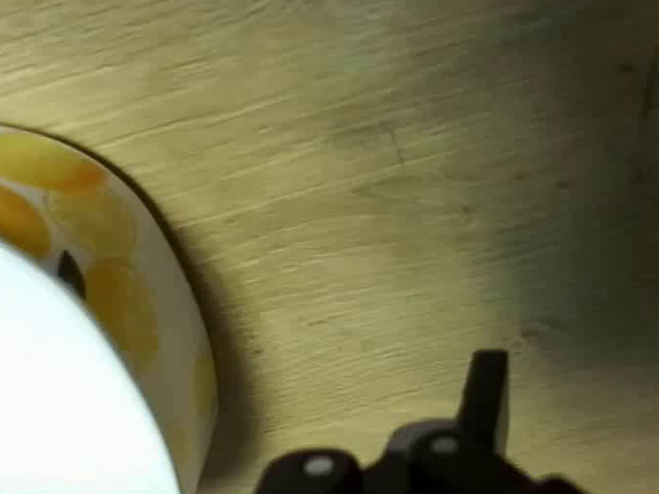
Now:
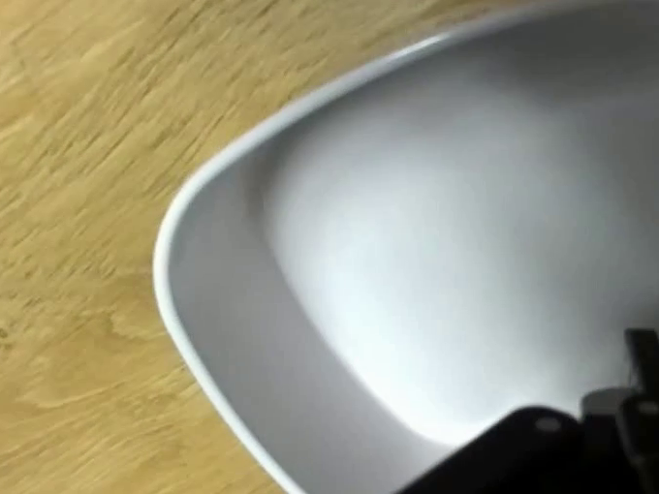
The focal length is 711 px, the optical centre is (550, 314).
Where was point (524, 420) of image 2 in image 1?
on the gripper
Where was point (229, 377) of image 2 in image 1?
out of view
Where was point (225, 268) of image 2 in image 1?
out of view
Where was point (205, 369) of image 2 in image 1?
out of view
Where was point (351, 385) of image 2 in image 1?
out of view
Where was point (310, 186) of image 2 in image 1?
out of view
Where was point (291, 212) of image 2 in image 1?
out of view
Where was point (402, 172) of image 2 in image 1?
out of view
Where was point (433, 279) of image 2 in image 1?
out of view
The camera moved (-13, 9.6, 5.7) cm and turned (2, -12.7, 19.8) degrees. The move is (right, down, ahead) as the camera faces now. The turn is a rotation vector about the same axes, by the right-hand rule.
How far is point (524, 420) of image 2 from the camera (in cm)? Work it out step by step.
Same point in image 1: it moves with the camera, so can't triangulate
Depth ≈ 12.0 cm
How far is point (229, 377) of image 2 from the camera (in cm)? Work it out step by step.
Same point in image 1: out of view, so can't triangulate
Depth ≈ 20.6 cm
